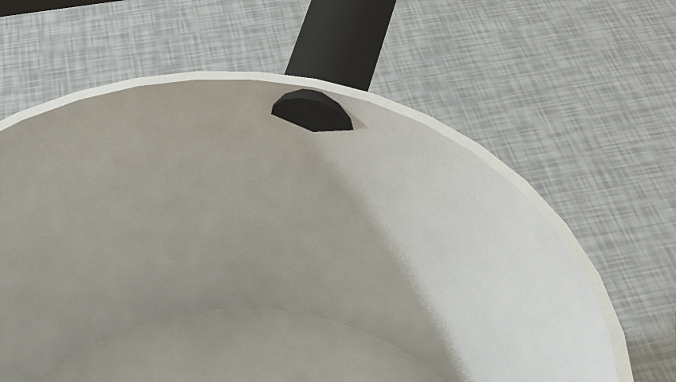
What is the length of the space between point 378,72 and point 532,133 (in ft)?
0.204

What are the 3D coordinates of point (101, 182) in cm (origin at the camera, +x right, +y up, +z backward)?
(-6.1, 0.2, -29.0)

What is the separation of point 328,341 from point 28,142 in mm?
110

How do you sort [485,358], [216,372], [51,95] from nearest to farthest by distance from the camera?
[485,358]
[216,372]
[51,95]

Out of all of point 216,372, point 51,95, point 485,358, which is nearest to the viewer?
point 485,358

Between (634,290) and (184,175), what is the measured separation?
148 millimetres

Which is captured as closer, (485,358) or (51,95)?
(485,358)

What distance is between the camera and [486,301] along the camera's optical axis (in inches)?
11.18

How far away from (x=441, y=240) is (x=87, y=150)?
9.2 cm

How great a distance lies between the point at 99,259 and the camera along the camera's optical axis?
0.309 metres

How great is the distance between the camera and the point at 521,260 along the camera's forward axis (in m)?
0.261

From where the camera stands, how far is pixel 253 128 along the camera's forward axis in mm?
286

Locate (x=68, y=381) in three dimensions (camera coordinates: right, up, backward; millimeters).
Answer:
(-77, -55, -322)

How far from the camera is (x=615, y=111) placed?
0.404m

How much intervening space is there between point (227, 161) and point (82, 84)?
138 mm

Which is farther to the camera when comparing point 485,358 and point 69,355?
point 69,355

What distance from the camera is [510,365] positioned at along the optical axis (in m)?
0.285

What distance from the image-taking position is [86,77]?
1.361 ft

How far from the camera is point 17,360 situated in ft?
1.020

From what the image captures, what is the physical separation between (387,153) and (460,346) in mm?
63

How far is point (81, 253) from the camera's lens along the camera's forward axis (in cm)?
30.4

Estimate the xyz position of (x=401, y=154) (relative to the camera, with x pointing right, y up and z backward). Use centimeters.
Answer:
(1.6, 0.9, -27.5)

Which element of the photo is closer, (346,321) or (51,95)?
(346,321)
